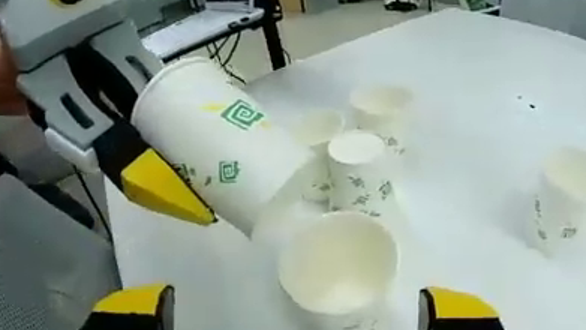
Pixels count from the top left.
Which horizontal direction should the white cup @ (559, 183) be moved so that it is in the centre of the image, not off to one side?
left
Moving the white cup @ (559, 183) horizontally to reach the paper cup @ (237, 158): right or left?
left
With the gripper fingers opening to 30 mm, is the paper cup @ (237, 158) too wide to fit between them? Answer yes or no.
yes
